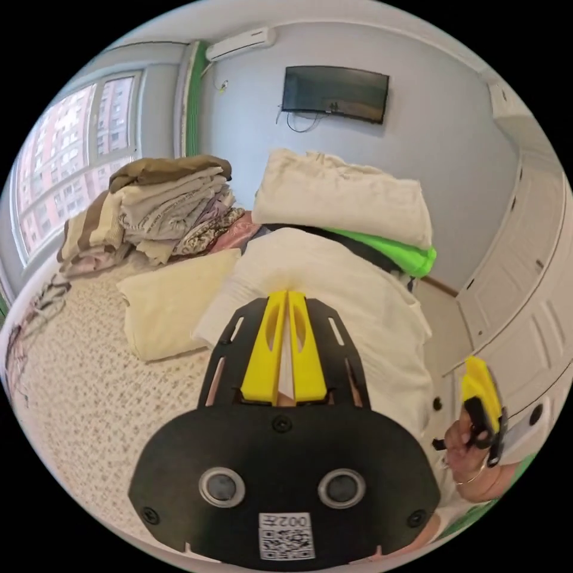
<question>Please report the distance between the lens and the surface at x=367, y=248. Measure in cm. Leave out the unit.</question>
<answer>27</answer>
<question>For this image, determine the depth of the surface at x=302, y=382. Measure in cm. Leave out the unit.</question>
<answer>6</answer>
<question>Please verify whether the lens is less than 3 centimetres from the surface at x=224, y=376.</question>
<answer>No.</answer>
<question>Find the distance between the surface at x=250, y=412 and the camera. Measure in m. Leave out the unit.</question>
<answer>0.05</answer>
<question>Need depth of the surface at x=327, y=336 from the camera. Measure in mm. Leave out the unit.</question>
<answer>85</answer>
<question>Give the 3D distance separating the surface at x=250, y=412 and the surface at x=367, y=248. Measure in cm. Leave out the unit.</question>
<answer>29</answer>
